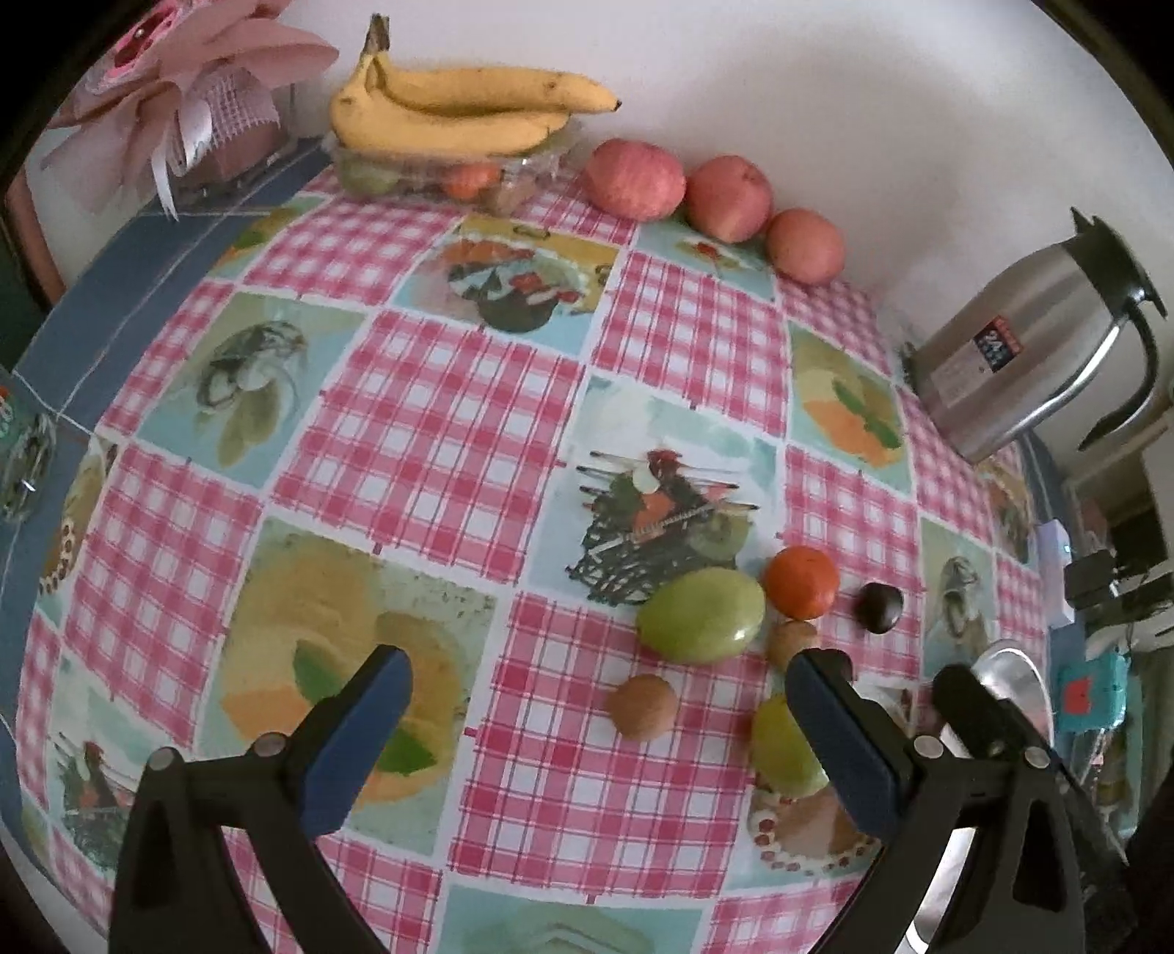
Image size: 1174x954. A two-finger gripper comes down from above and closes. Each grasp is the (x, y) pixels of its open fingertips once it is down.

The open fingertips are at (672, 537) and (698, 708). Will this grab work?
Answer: Yes

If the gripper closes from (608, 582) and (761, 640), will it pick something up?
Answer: Yes

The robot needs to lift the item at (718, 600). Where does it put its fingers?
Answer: [[680, 556], [697, 688]]

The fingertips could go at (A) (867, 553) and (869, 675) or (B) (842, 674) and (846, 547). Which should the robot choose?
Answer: A

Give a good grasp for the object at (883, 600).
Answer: [[861, 568], [878, 655]]

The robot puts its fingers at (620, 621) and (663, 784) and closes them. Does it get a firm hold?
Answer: No

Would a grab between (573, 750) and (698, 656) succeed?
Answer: No

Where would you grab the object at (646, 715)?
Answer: [[576, 659], [695, 747]]

